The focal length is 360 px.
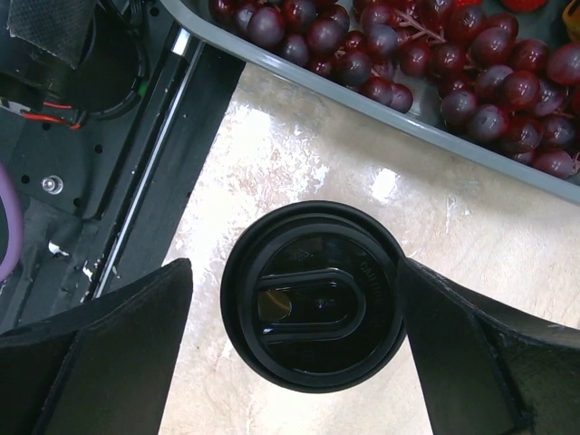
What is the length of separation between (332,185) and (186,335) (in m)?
0.153

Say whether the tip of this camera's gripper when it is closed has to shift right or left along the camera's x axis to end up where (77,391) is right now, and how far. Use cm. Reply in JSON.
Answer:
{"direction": "left", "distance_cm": 4.3}

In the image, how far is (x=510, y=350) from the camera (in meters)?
0.070

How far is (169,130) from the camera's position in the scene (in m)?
0.270

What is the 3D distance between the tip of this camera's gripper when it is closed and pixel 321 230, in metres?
0.019

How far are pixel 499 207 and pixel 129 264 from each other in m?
0.272

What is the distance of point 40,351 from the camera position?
0.061m

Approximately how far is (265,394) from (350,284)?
0.159 m

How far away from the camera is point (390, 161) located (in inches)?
9.89

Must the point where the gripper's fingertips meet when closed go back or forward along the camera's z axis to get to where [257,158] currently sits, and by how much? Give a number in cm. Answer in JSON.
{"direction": "forward", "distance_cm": 10.5}

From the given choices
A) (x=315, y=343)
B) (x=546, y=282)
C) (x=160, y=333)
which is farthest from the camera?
(x=546, y=282)

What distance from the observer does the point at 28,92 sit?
0.515 feet

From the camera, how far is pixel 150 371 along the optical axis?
0.348ft

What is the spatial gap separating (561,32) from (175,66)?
26.4 centimetres

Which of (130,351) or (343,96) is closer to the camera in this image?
(130,351)

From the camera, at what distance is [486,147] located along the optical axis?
0.203 metres

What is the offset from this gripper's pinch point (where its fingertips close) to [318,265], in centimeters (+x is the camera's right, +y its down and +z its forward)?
(1.1, 0.0, 0.4)

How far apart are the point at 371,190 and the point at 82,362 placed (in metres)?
0.210

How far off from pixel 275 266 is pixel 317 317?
0.095 ft

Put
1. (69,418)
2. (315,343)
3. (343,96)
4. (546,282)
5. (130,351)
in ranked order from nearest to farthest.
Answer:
(69,418)
(130,351)
(315,343)
(343,96)
(546,282)

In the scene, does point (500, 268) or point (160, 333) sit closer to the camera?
point (160, 333)

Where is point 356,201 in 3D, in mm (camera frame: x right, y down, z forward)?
(42, -15, 253)

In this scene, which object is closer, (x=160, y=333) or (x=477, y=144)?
(x=160, y=333)

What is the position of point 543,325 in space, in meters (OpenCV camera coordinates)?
(0.055, 0.023, 0.079)

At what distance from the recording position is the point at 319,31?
197mm

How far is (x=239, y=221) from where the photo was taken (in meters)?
0.256

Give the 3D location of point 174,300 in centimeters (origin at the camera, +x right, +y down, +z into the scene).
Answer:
(-4.4, 2.7, 12.6)
